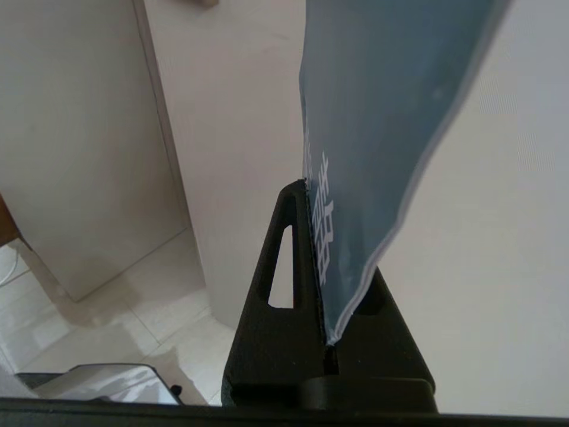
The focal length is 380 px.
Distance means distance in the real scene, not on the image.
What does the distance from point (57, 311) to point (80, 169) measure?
474 millimetres

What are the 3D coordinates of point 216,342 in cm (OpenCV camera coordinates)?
(-17.9, 33.8, 98.8)

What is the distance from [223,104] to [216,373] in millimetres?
731

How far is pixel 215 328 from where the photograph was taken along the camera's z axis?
39.89 inches

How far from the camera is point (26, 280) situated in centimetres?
111.7

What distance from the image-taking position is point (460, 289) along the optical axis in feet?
1.446

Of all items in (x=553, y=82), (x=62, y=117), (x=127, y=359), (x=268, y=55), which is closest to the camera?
(x=553, y=82)

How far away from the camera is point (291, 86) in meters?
0.369

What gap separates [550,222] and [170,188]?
0.945 meters

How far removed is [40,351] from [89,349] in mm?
138

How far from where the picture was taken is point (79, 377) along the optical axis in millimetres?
729

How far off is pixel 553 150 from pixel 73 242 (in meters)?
0.974

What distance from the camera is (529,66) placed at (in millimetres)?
260

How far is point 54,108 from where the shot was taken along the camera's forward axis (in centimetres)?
72.9

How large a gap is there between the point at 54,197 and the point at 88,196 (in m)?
0.078

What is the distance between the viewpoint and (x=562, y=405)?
49.5 cm

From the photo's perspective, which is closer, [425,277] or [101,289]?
[425,277]

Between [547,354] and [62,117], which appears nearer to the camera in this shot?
[547,354]

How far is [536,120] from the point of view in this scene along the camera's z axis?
0.920 feet

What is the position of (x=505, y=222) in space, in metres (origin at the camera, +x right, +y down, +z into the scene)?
(0.201, 0.008, 0.350)

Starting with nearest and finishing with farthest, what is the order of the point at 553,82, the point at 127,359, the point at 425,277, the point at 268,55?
the point at 553,82 < the point at 268,55 < the point at 425,277 < the point at 127,359

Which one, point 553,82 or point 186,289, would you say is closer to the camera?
point 553,82

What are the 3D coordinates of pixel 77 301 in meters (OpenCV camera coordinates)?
(-0.597, 0.253, 1.068)
